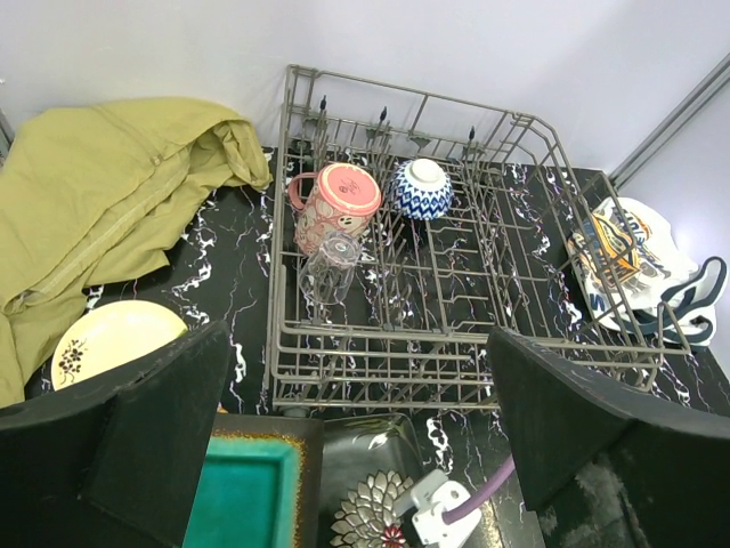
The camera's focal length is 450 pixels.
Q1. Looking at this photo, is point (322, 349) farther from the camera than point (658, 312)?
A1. no

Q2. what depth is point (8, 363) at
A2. 485 millimetres

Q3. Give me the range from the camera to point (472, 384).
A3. 624 millimetres

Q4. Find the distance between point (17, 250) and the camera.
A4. 536 millimetres

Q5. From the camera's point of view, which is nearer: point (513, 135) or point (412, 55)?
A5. point (412, 55)

